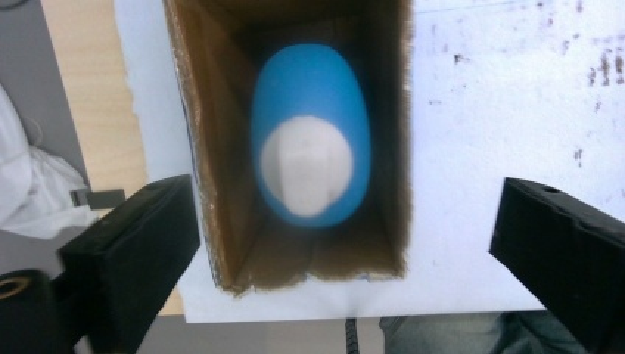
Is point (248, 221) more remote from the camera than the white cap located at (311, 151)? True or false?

True.

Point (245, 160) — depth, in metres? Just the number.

0.208

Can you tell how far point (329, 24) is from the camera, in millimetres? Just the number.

274

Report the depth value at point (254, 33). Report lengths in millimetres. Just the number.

257

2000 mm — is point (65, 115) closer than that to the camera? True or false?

True.

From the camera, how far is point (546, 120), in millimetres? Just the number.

286

